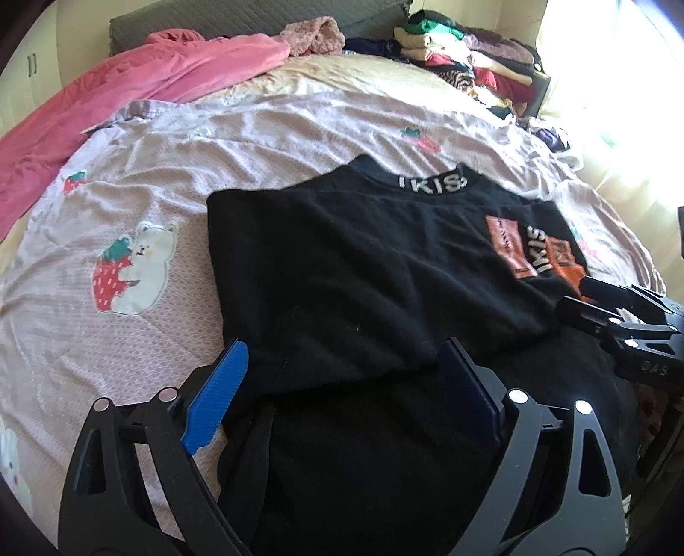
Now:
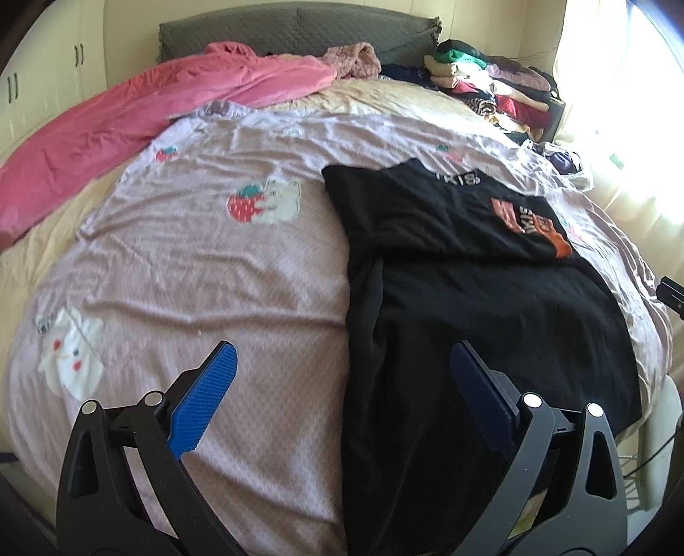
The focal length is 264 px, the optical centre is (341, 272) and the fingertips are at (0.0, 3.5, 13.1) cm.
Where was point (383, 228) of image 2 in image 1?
[278, 344]
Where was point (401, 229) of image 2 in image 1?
[312, 345]
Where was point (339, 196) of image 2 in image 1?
[218, 254]
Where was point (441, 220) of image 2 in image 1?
[398, 297]
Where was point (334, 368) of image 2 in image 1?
out of view
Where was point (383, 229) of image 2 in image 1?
[278, 349]
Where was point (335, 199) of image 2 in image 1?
[214, 259]
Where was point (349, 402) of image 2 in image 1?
out of view
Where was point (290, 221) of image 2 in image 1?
[151, 310]
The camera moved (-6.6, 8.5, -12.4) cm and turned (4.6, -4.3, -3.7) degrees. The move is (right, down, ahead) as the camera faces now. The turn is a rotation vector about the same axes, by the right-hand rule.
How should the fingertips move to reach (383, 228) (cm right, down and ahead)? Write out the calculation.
In image 1: (278, 344)
Lens distortion: small
Without the rotation = (278, 344) rotated by (-4.6, 4.3, 3.7) degrees = (292, 362)
Shift in y = 362 - 228 = 134 px
Pixels from centre = 362 - 272 = 90 px
Depth = (focal length × move down - pixels from centre × move ahead) / shift = (264 × 8.5 - 90 × (-12.4)) / 134 = (2244 - (-1116)) / 134 = 3360 / 134 = 25.1 cm
Right of the camera ≈ 4.1 cm
Down from the camera ≈ -4.3 cm
Offset = (right, down, depth) - fingertips = (4.1, -4.3, 25.1) - (0.0, 3.5, 13.1) = (4.1, -7.8, 12.0) cm
Between the fingers? no
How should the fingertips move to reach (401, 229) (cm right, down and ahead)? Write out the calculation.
In image 1: (312, 345)
Lens distortion: small
Without the rotation = (312, 345) rotated by (-4.6, 4.3, 3.7) degrees = (326, 366)
Shift in y = 366 - 229 = 137 px
Pixels from centre = 366 - 272 = 94 px
Depth = (focal length × move down - pixels from centre × move ahead) / shift = (264 × 8.5 - 94 × (-12.4)) / 137 = (2244 - (-1165.6)) / 137 = 3409.6 / 137 = 24.9 cm
Right of the camera ≈ 5.8 cm
Down from the camera ≈ -4.2 cm
Offset = (right, down, depth) - fingertips = (5.8, -4.2, 24.9) - (0.0, 3.5, 13.1) = (5.8, -7.7, 11.8) cm
Between the fingers? no
